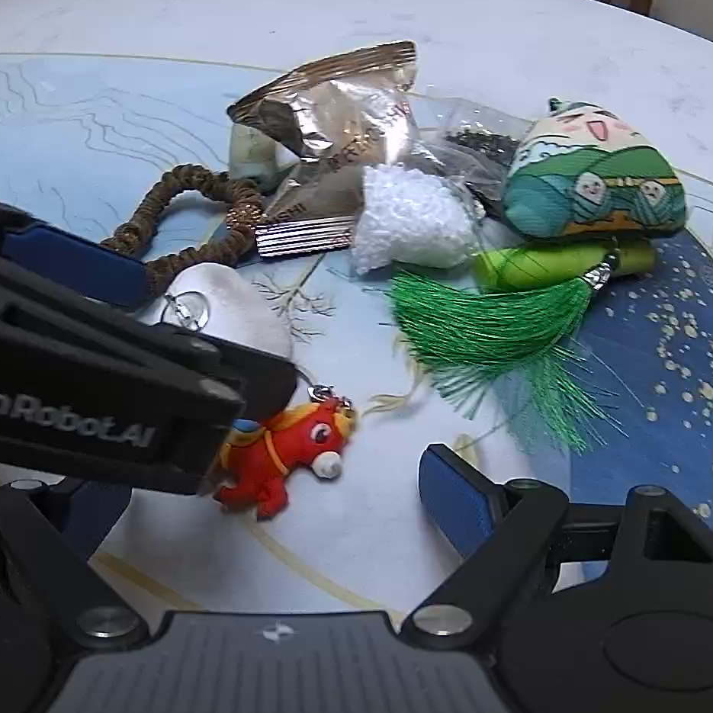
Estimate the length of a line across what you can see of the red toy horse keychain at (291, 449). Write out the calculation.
Physical span: about 5.0 cm
Edges: (215, 496), (354, 411)
Span in pixels = sqrt((354 - 215)^2 + (496 - 411)^2) = 163 px
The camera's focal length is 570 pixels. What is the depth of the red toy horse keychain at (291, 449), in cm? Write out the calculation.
Depth = focal length * physical span / span in pixels = 570 * 5.0 / 163 = 17.5 cm
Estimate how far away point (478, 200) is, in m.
0.207
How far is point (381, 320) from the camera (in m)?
0.204
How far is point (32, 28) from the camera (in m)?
0.481
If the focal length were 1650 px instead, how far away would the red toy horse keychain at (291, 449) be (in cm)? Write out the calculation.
Depth = focal length * physical span / span in pixels = 1650 * 5.0 / 163 = 50.6 cm
